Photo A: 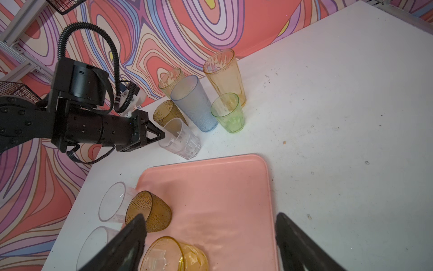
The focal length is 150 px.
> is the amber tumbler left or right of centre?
left
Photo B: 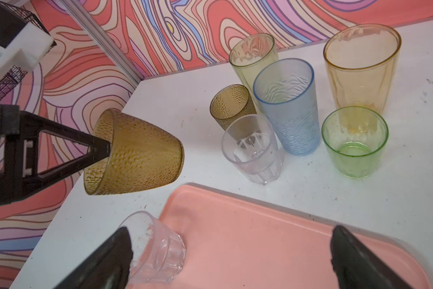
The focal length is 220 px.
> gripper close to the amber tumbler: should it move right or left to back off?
right
